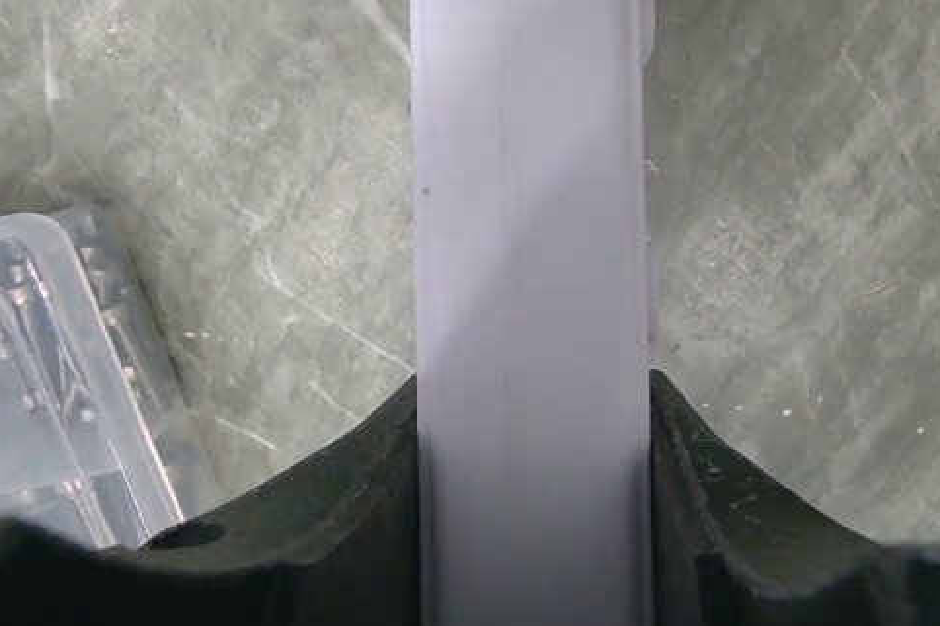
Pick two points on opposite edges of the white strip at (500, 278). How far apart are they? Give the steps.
Actual size ≈ 2.8 cm
Opposite edges: (418, 280), (644, 275)
Size in the image = sqrt((644 - 418)^2 + (280 - 275)^2) = 226 px
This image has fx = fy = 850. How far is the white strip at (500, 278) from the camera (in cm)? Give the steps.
Distance = focal length * actual size / size in the image = 850 * 2.8 / 226 = 10.5 cm
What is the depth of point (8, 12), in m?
0.22
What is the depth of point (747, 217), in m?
0.24
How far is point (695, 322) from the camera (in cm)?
25.4
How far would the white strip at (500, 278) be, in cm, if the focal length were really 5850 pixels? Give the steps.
Distance = focal length * actual size / size in the image = 5850 * 2.8 / 226 = 72.5 cm
